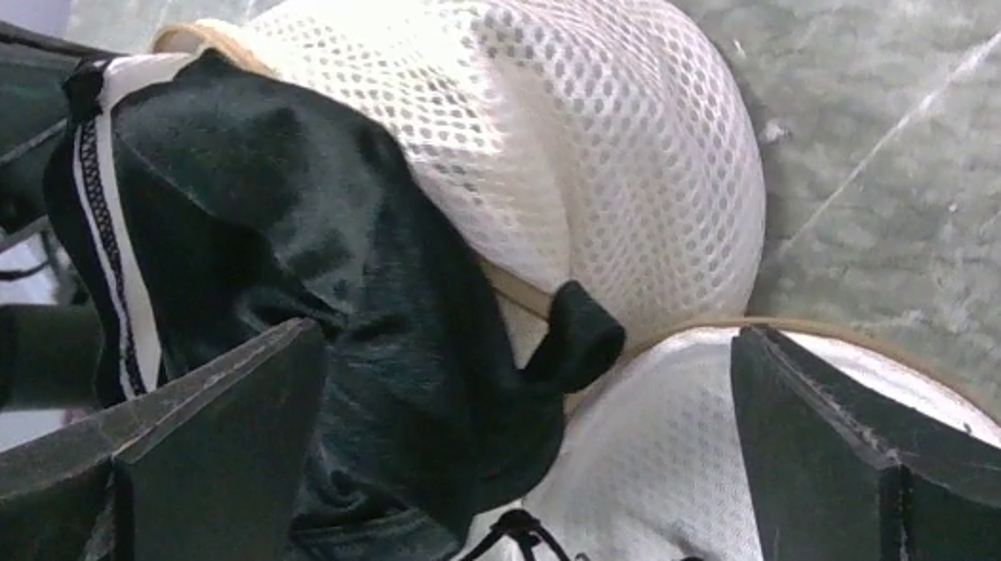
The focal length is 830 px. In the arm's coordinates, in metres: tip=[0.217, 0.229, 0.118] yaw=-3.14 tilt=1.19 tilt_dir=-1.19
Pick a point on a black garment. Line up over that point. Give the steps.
Black garment: pixel (257, 183)
Spot straight below the gripper: (805, 354)
Gap right in the picture ≈ -0.051 m
Gap up in the picture ≈ 0.032 m
Picture right, in the arm's axes = (cos(yaw), sin(yaw)) = (cos(-3.14), sin(-3.14)) = (-1.000, -0.002)
Picture up, in the arm's axes = (-sin(yaw), cos(yaw)) = (0.002, -1.000)
Move = gap right · picture right + gap up · picture up = -0.051 · (-1.000, -0.002) + 0.032 · (0.002, -1.000) = (0.051, -0.032) m
New position = tip + move = (0.217, 0.229) + (0.051, -0.032) = (0.268, 0.197) m
Distance to move = √(0.051² + (-0.032)²) = 0.060 m
Already lined up (within 0.02 m)? 0.060 ≥ 0.02, so no
